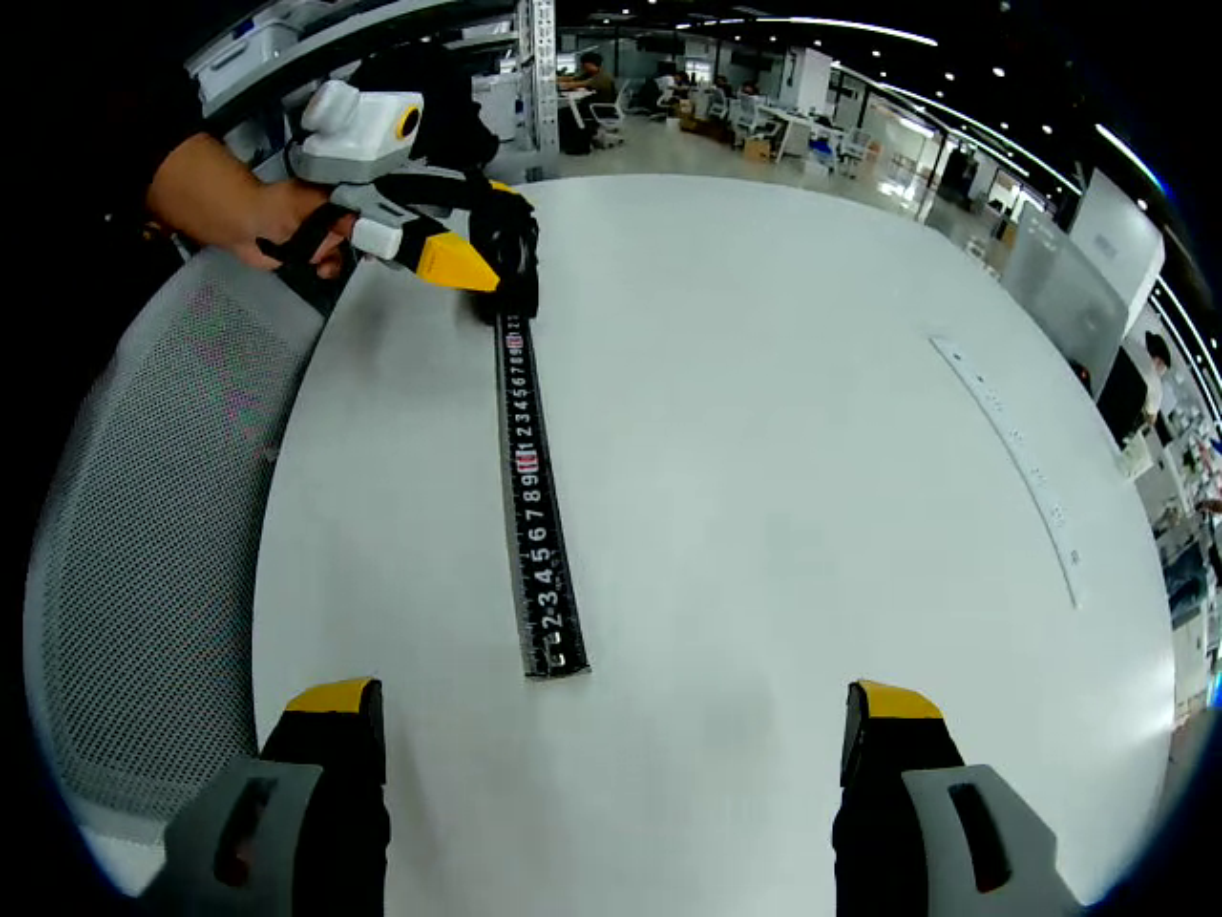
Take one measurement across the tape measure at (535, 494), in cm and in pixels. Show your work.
Real size ≈ 2.3 cm
Edges: (506, 500), (555, 491)
Size in the image = √((555 − 506)² + (500 − 491)²) = 50 px
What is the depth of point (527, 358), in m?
0.233
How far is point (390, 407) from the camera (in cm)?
22.4
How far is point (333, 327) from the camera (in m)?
0.276
